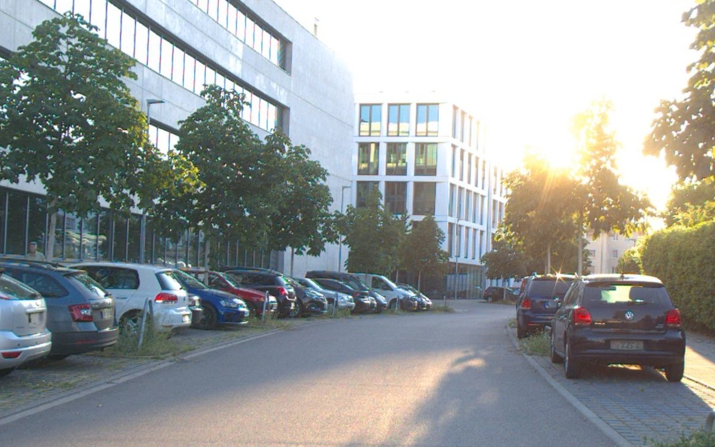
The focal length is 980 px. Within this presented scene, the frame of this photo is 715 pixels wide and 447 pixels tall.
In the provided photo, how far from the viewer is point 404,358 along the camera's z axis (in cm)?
1678

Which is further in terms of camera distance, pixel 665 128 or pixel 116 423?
pixel 116 423

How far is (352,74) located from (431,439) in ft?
190

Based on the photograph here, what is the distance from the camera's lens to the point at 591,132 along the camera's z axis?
18.8m

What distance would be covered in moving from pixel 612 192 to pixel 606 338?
501 cm

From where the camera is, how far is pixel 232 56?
45595mm

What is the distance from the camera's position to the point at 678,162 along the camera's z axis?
7.80 metres

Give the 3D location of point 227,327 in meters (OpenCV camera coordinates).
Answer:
(-3.32, 2.54, 24.85)

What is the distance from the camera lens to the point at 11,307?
11565mm

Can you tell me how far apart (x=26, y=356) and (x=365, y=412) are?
431cm

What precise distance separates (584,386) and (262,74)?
1537 inches

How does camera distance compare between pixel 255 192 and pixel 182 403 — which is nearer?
pixel 182 403

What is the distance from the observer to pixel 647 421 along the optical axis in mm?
9650

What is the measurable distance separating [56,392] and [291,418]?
3.32 meters

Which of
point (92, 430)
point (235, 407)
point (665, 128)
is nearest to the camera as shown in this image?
point (665, 128)

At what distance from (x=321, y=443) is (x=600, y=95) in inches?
523

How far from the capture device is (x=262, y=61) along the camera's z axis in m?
49.8

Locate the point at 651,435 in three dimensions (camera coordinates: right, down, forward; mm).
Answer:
(2605, 1795, 8588)

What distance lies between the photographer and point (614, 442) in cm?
871

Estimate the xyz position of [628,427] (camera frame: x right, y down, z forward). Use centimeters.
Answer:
(260, 187, 931)

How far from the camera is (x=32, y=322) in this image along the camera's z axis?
11.9 m

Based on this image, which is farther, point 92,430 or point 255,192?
point 255,192

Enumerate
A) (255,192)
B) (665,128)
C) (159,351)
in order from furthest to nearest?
(255,192)
(159,351)
(665,128)
